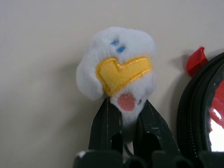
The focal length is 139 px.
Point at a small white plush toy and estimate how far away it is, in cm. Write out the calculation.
Location: (117, 63)
Endpoints: (79, 63), (150, 93)
Size in pixels = sqrt((150 - 79)^2 + (93 - 63)^2) = 77 px
Physical size ≈ 4.2 cm
Distance from the camera = focal length * physical size / size in pixels = 139 * 4.2 / 77 = 7.6 cm
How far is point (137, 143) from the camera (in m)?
0.07
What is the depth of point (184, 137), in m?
0.09
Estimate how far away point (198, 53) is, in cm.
12.2
